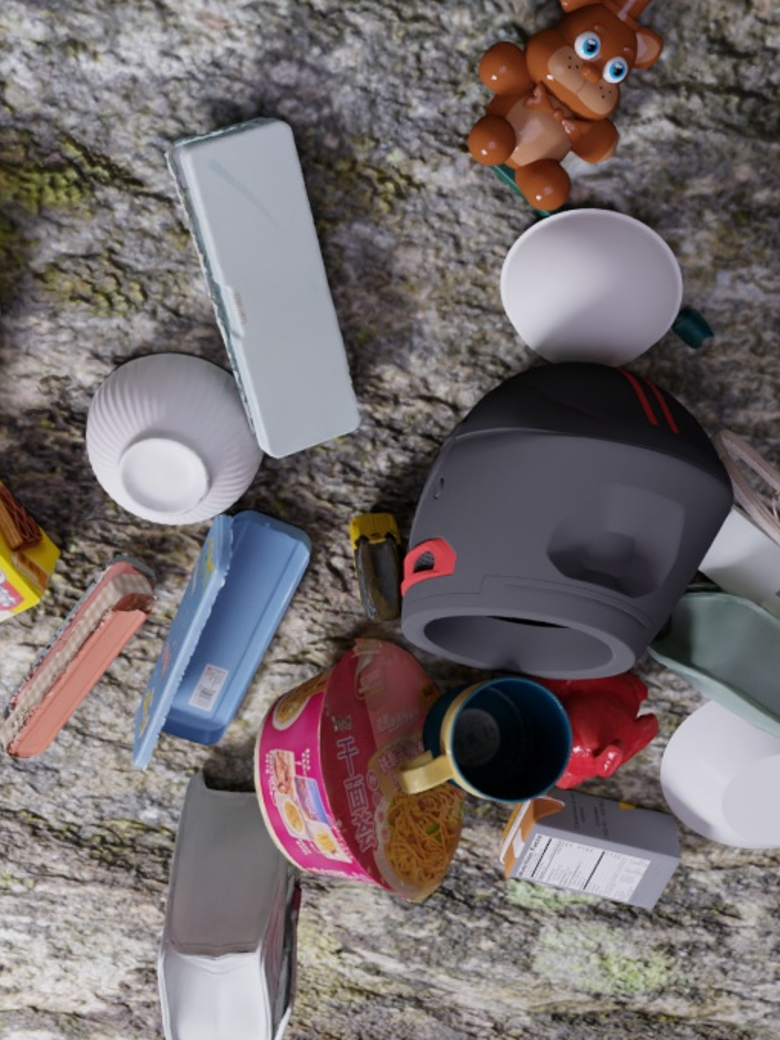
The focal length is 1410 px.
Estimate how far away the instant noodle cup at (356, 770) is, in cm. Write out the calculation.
Opposite edges: (359, 638), (359, 881)
Actual span ≈ 17.3 cm
Span in the image = 881 - 638 = 243 px
Depth = focal length · actual span / span in the image = 1410 · 17.3 / 243 = 100.4 cm
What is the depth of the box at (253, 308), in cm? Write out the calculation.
Opposite edges: (226, 128), (317, 445)
Actual span ≈ 19.9 cm
Span in the image = √((317 - 226)² + (445 - 128)²) = 330 px
Depth = focal length · actual span / span in the image = 1410 · 19.9 / 330 = 85.0 cm
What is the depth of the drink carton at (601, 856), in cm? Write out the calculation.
Opposite edges: (506, 826), (677, 865)
Actual span ≈ 13.8 cm
Span in the image = √((677 - 506)² + (865 - 826)²) = 175 px
Depth = focal length · actual span / span in the image = 1410 · 13.8 / 175 = 111.2 cm
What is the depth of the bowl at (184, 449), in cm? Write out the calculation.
Opposite edges: (86, 452), (262, 452)
Actual span ≈ 11.4 cm
Span in the image = 262 - 86 = 176 px
Depth = focal length · actual span / span in the image = 1410 · 11.4 / 176 = 91.3 cm
